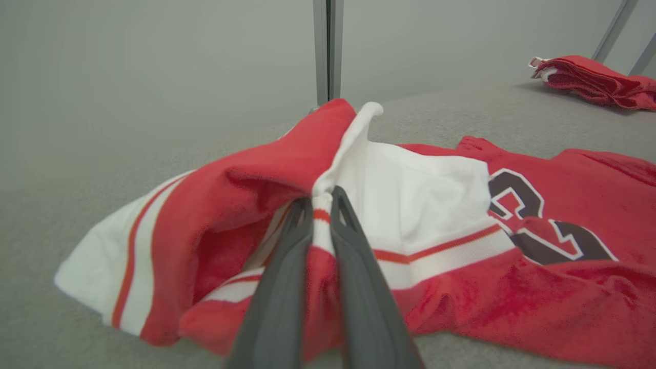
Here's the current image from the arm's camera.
### Estimate the camera's range to point (57,148). Roughly is fine.
approximately 48 cm

### is the camera less than 95 cm away from point (62,66)
Answer yes or no.
yes

### depth from camera for point (484,265)
Roughly is fine.
approximately 13 cm

### Which one is deeper in the image, point (453,98) or point (603,284)?
point (453,98)

### Seen from the camera, which is farther off, point (548,124) or point (126,352)?
point (548,124)

### Give an estimate of the distance between point (57,148) and point (453,98). Roughly is fine.
approximately 74 cm

